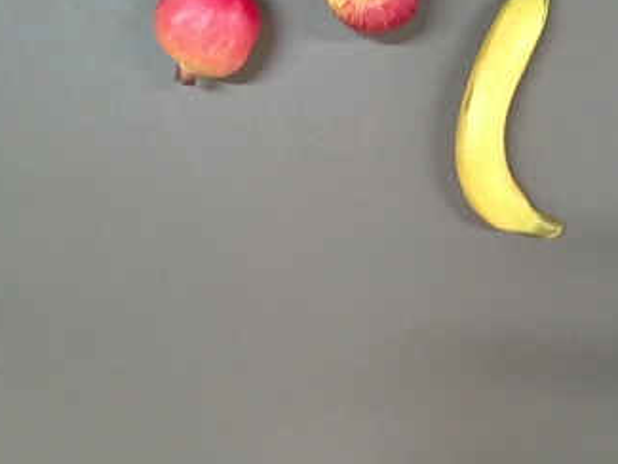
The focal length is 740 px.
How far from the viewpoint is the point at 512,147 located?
0.589 metres

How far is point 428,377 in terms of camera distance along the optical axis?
0.628 metres

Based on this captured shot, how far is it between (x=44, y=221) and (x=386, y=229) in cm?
29.5

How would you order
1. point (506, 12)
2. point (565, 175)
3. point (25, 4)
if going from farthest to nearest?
point (25, 4) → point (565, 175) → point (506, 12)

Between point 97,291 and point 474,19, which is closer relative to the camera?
point 474,19

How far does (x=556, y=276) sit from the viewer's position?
1.964 feet

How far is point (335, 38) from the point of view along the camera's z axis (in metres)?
0.598

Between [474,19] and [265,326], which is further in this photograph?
[265,326]

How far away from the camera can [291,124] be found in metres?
0.614

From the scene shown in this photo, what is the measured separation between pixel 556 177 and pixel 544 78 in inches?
3.09

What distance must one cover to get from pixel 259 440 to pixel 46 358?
8.10 inches

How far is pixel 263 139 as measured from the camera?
0.619m

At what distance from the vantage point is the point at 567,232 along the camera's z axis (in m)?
0.592

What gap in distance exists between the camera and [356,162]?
61.0cm

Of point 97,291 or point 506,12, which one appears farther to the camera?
point 97,291

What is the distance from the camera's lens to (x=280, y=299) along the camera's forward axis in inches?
25.10

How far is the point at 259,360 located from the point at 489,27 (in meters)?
0.337

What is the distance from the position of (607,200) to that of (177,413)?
1.367 ft

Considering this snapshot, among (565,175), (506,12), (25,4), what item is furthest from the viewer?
(25,4)

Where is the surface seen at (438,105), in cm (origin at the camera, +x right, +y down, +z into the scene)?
(10.4, -10.1, 59.4)

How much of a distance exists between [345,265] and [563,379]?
8.36 inches

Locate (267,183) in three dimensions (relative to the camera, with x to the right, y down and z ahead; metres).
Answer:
(-0.033, -0.039, 0.624)

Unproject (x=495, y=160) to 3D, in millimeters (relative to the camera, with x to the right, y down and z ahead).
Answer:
(143, -54, 559)
